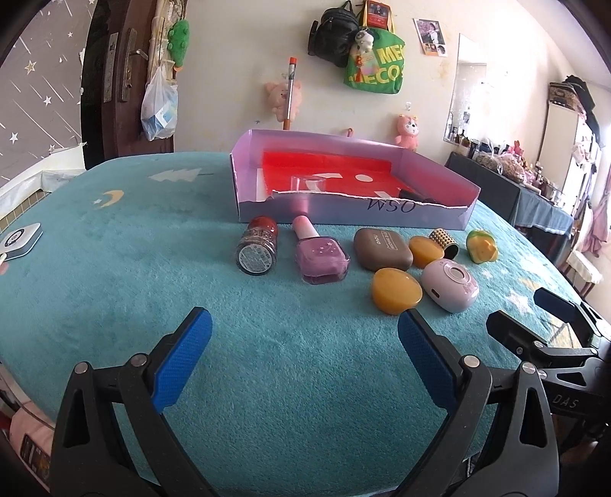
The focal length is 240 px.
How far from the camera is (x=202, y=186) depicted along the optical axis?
0.981 ft

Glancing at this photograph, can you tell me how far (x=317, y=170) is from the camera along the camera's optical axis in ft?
1.308

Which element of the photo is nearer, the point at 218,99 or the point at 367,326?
the point at 367,326

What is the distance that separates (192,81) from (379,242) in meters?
1.408

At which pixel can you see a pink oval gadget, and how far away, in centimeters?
(451, 285), 14.6 centimeters

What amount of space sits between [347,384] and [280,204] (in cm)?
15.7

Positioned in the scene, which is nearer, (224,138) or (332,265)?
(332,265)

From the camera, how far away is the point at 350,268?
0.185 meters

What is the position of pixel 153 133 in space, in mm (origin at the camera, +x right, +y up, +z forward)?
(-543, 401, 658)

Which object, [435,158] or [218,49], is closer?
[218,49]

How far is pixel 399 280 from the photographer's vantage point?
15.2 cm

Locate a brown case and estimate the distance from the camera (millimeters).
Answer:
[382, 249], 183 millimeters

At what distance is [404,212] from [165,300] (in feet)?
0.773

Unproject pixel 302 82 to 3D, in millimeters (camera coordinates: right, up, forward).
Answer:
(-4, 883, 1068)

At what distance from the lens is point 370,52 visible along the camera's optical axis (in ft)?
2.755

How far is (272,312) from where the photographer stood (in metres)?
0.141

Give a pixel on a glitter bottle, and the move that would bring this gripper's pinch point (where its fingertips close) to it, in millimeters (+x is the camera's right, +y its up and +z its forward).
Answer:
(257, 250), offset (-31, 30, 28)

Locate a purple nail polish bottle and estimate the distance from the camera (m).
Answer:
(321, 258), 0.163 m

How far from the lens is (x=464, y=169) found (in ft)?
3.870

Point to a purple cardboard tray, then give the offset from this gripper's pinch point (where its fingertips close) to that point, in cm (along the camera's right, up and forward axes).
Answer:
[344, 218], offset (4.2, 6.1, 10.6)

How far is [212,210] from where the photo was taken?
0.797ft

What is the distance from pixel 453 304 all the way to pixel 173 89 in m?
1.021
